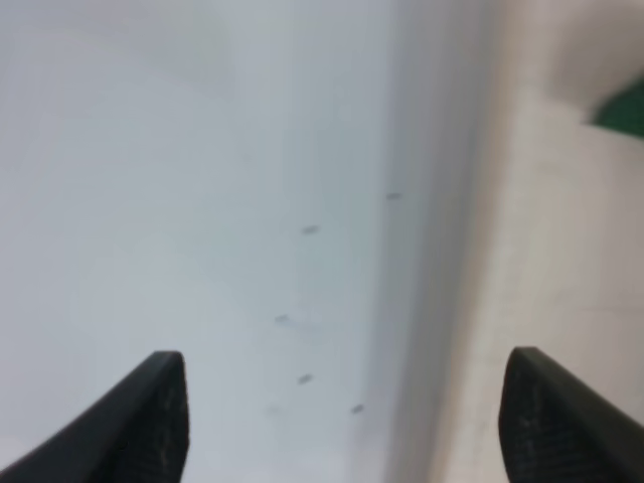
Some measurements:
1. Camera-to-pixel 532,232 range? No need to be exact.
~8 in.
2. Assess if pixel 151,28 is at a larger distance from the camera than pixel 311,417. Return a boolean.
False
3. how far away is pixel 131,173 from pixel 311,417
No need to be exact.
~4 in.
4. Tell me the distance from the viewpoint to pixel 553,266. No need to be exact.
~8 in.
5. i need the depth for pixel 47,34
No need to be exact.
~8 in.
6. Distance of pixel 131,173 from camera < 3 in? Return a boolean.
False
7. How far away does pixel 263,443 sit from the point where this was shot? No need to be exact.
~9 in.
